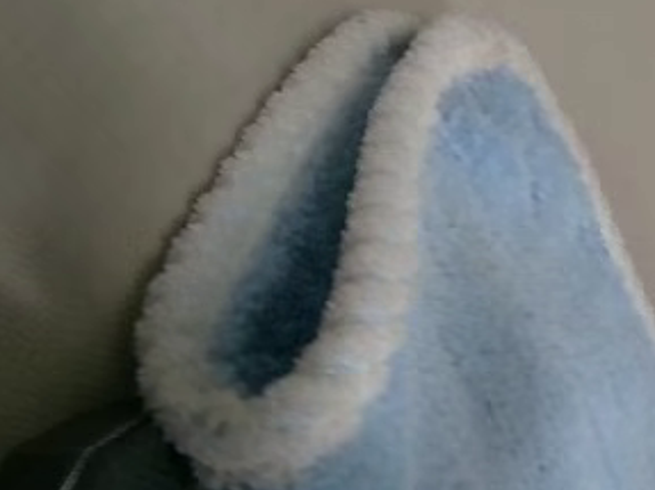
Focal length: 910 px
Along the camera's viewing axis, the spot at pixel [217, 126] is 0.11 m out.
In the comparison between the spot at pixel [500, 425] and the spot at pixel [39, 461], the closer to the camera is the spot at pixel [39, 461].
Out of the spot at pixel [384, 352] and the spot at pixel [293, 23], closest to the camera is the spot at pixel [384, 352].
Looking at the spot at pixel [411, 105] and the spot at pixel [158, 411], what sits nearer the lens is the spot at pixel [158, 411].
